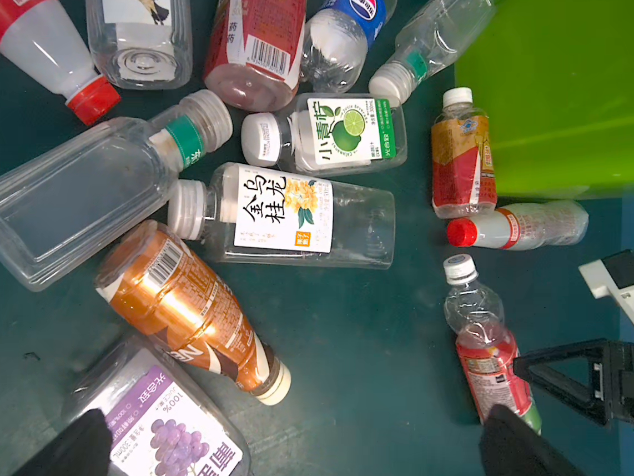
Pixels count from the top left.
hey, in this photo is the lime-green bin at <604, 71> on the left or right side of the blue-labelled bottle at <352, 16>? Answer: Right.
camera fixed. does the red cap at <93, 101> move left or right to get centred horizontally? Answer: Right.
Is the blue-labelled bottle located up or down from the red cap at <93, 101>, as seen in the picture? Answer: Up.
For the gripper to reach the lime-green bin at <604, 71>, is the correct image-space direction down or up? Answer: Up.
